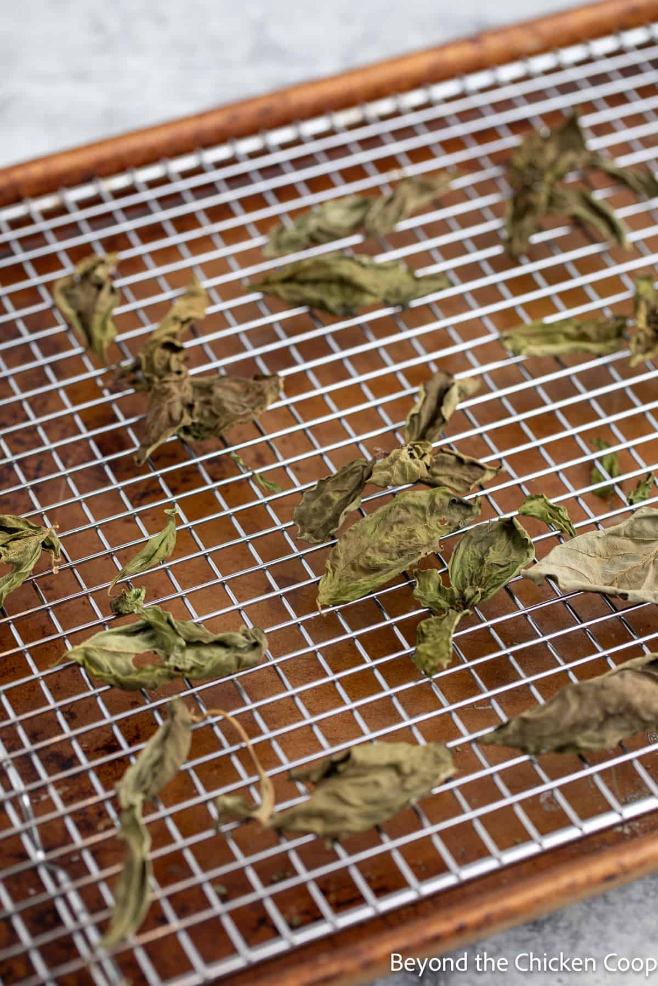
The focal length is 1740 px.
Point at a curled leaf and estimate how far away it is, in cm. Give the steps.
Pixel: (362, 788)
Opposite edges: (222, 815), (451, 756)
Size in the image = sqrt((451 - 222)^2 + (815 - 756)^2) = 236 px
Real size ≈ 5.8 cm
Distance = focal length * real size / size in the image = 1740 * 5.8 / 236 = 42.8 cm
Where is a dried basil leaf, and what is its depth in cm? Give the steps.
Pixel: (132, 824)
Opposite edges: (111, 946), (176, 698)
Size in the image = sqrt((176 - 111)^2 + (946 - 698)^2) = 256 px
Real size ≈ 6.2 cm
Distance = focal length * real size / size in the image = 1740 * 6.2 / 256 = 42.1 cm
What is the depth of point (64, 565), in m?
0.480
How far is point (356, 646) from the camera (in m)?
0.470
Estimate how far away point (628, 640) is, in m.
0.473
